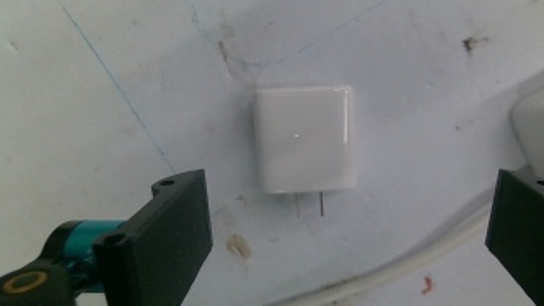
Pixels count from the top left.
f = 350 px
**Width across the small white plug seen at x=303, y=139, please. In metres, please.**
0.048 metres or so.

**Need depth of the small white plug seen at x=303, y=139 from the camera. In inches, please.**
Its depth is about 6.8 inches.

